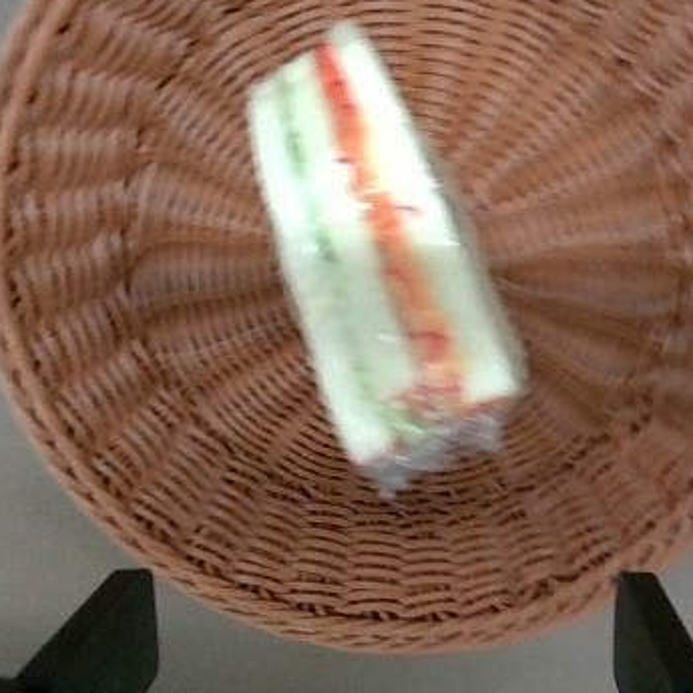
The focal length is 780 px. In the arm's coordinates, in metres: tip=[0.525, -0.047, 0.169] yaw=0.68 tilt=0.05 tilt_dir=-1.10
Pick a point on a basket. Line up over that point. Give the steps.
Basket: at (645, 145)
Where the gripper would land: (422, 371)
Offset right in the picture ≈ 0.086 m
Offset up in the picture ≈ 0.092 m
Picture right, in the arm's axes = (cos(yaw), sin(yaw)) = (cos(0.68), sin(0.68)) = (0.778, 0.629)
Picture up, in the arm's axes = (-sin(yaw), cos(yaw)) = (-0.629, 0.778)
Move = offset right * picture right + offset up * picture up = 0.086 * (0.778, 0.629) + 0.092 * (-0.629, 0.778) = (0.009, 0.126) m
Target = tip + move = (0.525, -0.047) + (0.009, 0.126) = (0.534, 0.079) m
Length of the move = sqrt(0.009^2 + 0.126^2) = 0.126 m
Lined up before moving (within 0.02 m)? 0.126 >= 0.02, so no
